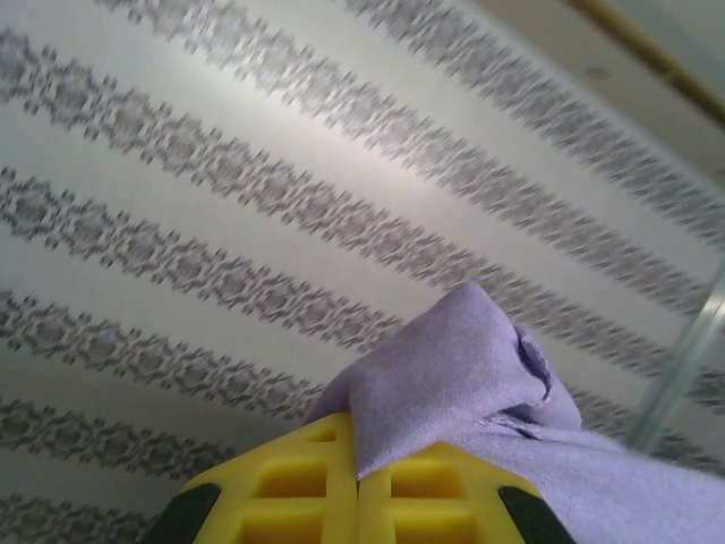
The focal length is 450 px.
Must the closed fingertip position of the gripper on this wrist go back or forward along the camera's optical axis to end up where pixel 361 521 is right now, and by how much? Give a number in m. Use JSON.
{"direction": "back", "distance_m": 0.037}

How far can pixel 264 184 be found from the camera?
55.8 centimetres

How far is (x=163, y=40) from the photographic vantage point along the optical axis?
483mm

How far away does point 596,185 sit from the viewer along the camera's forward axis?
70.3cm

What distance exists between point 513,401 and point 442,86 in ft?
1.90

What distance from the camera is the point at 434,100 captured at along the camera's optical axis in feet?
1.95

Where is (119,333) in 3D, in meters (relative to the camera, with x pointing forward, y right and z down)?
(0.558, -0.297, 0.073)

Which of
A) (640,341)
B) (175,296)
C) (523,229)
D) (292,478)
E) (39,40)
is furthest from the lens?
(640,341)

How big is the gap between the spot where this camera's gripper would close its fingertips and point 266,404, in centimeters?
58.4

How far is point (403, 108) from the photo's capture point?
23.00 inches

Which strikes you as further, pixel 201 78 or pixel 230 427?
pixel 230 427

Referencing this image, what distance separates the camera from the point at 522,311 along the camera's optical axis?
28.59 inches

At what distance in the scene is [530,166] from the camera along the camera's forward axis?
661 mm

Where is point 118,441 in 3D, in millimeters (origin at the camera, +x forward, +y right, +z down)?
(595, -319, 223)

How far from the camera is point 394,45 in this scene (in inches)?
22.02

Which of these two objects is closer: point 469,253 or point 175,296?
point 175,296

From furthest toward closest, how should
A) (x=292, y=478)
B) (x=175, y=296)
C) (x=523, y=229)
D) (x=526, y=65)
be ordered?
(x=523, y=229) → (x=526, y=65) → (x=175, y=296) → (x=292, y=478)

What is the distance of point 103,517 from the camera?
24.31 inches

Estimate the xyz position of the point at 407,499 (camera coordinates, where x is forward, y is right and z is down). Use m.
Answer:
(0.062, 0.007, 0.031)

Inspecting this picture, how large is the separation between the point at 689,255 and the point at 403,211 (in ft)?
1.85

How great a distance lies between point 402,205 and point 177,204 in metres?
0.29

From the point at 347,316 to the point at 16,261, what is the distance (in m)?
0.41

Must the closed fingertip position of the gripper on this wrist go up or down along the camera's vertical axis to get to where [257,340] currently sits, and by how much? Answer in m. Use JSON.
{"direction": "down", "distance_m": 0.055}

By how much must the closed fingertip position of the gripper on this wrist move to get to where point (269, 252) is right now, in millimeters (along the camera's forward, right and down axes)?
(490, -113, -65)

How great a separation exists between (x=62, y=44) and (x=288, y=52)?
23.5cm

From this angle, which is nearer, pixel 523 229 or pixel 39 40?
pixel 39 40

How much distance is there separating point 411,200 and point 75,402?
0.52m
